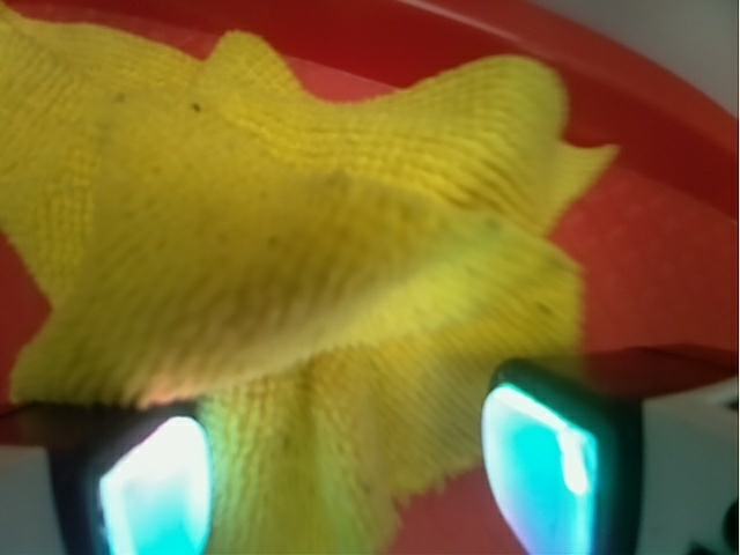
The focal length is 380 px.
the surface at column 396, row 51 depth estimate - 8 centimetres
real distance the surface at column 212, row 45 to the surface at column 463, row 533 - 11 centimetres
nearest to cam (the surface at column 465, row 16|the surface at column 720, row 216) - the surface at column 465, row 16
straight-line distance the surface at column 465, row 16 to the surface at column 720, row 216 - 9 centimetres
